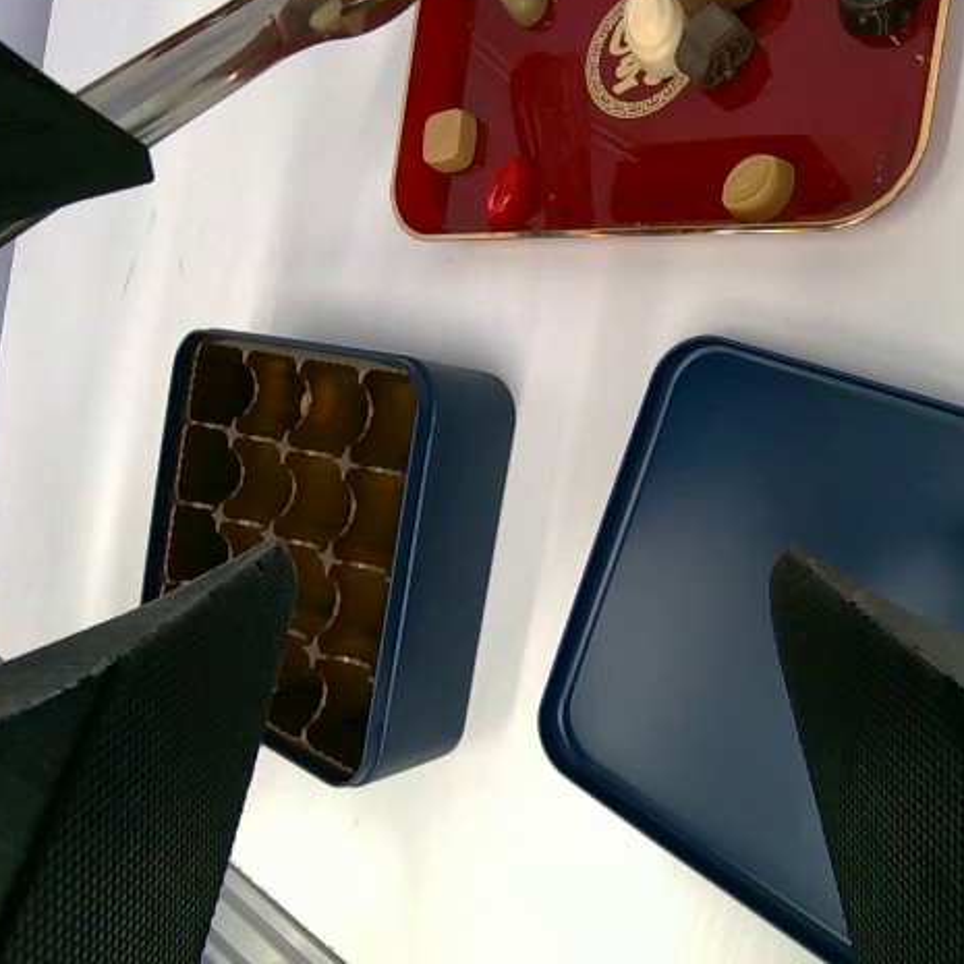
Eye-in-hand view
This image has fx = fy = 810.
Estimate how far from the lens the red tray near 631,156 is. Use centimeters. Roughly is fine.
33 cm
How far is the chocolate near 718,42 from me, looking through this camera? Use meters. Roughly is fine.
0.29 m
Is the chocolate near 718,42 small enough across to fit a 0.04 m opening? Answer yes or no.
yes
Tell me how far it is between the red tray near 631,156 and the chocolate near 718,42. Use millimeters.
57 mm
